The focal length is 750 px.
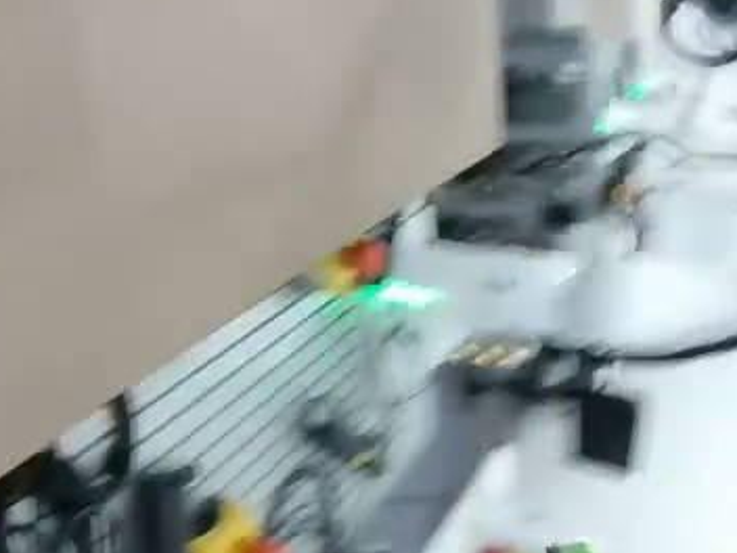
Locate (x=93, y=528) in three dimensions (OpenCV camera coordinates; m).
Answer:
(-0.239, 0.214, 0.597)

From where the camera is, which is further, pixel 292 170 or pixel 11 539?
pixel 292 170

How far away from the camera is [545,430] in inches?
171.08

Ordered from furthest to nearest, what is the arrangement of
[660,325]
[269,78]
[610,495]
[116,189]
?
[610,495]
[660,325]
[269,78]
[116,189]

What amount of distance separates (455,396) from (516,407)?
463mm

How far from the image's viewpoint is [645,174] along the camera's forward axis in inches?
129.48

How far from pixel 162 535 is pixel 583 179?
2.625 metres

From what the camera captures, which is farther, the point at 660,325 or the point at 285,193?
the point at 660,325

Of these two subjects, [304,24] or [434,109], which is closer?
[304,24]

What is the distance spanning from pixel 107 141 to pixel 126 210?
49 millimetres

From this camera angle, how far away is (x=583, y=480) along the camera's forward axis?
4147 millimetres

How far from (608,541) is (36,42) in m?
3.807

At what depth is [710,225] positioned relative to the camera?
287.9cm

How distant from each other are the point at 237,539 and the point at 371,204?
1.268ft

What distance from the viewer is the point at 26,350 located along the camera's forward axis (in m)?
0.417

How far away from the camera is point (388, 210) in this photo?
86.1 centimetres

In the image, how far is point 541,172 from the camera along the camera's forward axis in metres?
3.273

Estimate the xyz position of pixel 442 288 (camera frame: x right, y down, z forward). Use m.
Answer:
(0.106, 0.015, 1.074)

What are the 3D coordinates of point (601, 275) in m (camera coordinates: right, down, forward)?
(0.291, -0.007, 0.915)

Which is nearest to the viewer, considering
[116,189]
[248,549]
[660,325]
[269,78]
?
[116,189]

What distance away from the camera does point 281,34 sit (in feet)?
2.085

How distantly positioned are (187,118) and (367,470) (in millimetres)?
740

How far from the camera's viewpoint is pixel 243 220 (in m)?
0.611
